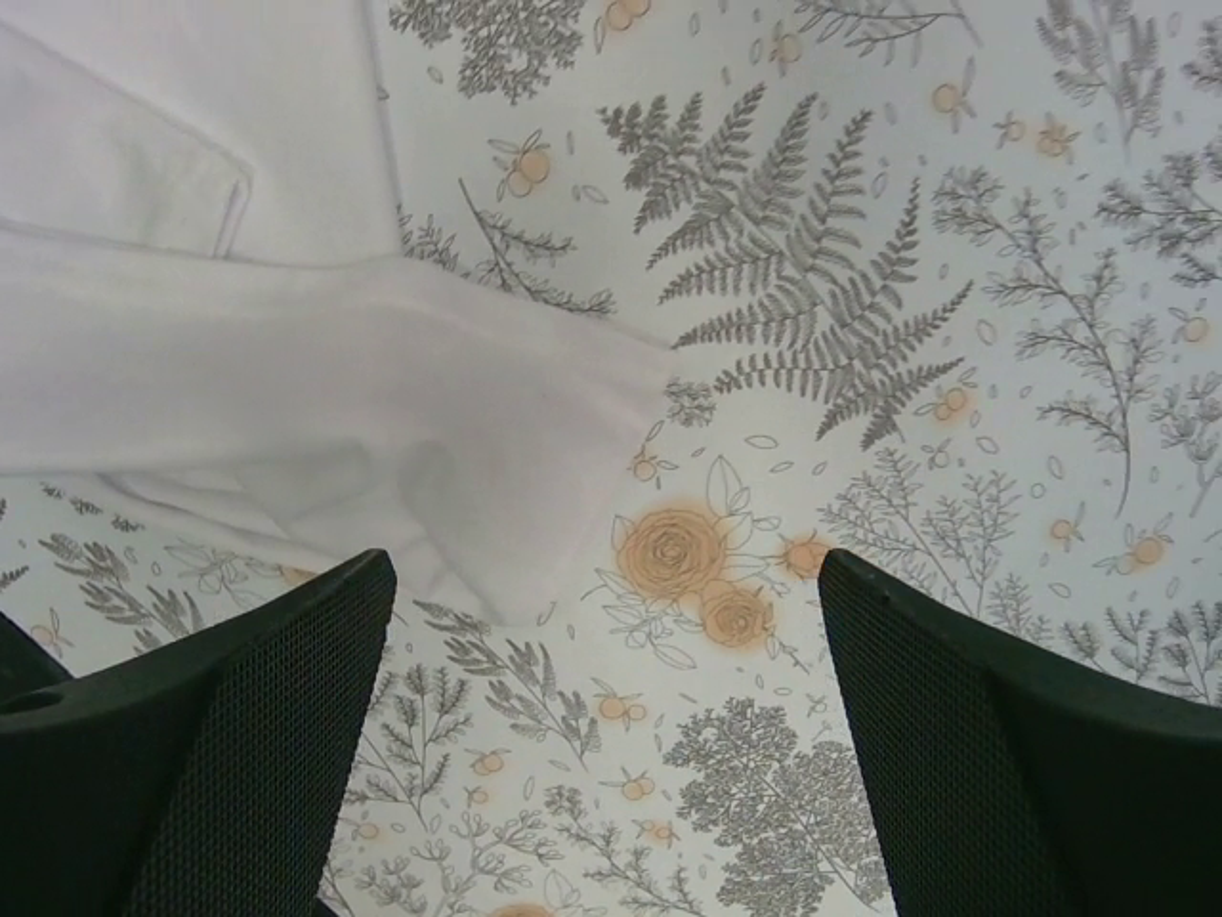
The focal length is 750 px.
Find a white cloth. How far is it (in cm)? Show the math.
Position in the image: (96, 163)
Opposite edges: (65, 230), (133, 99)
Apparent size = √((133 - 65)² + (230 - 99)²) = 148 px
Actual size ≈ 4.9 cm
Distance = focal length · actual size / apparent size = 750 · 4.9 / 148 = 24.8 cm
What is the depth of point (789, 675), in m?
0.326
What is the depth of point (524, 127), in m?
0.244
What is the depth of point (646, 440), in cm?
28.4
